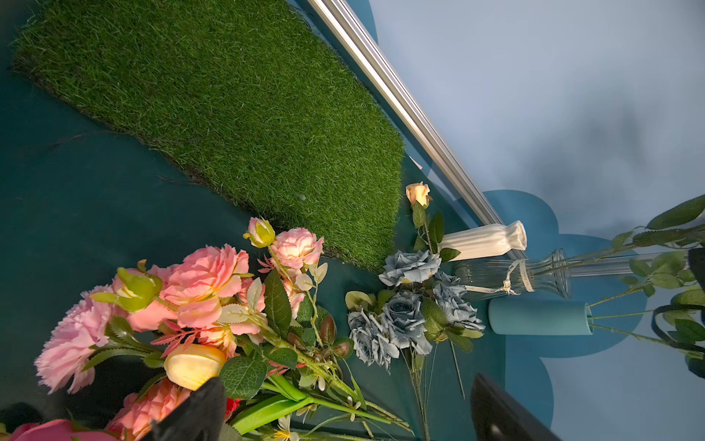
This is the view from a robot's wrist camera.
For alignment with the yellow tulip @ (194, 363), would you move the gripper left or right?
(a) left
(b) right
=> (a)
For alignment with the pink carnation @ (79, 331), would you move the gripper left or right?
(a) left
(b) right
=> (a)
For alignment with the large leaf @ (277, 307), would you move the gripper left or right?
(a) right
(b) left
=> (b)
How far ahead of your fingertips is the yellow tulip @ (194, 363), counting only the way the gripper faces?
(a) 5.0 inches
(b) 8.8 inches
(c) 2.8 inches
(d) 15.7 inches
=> (c)
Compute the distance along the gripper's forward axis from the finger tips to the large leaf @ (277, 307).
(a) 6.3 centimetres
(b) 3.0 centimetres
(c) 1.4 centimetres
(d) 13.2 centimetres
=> (d)
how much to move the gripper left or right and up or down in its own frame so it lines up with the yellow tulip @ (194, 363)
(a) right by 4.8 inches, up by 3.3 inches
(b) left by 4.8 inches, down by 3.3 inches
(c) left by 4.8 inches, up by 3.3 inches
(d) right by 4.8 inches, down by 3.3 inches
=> (b)
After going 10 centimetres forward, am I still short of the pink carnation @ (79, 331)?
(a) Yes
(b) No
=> (b)
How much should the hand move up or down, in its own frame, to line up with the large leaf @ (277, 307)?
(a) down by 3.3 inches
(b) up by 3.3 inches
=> (a)
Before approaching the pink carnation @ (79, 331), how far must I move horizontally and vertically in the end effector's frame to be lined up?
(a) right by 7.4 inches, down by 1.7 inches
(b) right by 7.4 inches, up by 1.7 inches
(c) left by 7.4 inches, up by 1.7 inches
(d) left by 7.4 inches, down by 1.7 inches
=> (d)
